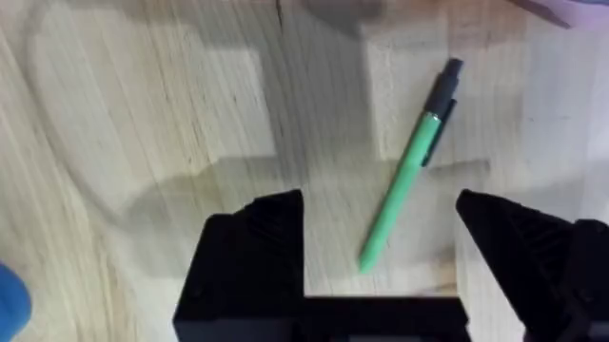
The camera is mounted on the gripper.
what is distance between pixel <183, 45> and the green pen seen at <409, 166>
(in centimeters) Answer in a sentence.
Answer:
The green pen seen at <409, 166> lies at a distance from pixel <183, 45> of about 14.6 centimeters.
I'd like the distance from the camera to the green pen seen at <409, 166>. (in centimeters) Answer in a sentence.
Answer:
The camera sees the green pen seen at <409, 166> at a depth of 21.1 centimeters.
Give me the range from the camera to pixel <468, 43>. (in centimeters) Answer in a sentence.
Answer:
The depth at pixel <468, 43> is 19.8 centimeters.
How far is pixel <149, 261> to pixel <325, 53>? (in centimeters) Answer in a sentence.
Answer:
The straight-line distance between pixel <149, 261> and pixel <325, 53> is 17.1 centimeters.
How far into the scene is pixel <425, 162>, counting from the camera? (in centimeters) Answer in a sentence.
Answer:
The distance between the lens and pixel <425, 162> is 21.4 centimeters.
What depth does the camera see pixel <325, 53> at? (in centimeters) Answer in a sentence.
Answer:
The distance between the lens and pixel <325, 53> is 19.2 centimeters.
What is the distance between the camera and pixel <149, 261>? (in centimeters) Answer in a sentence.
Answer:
The camera is separated from pixel <149, 261> by 22.6 centimeters.
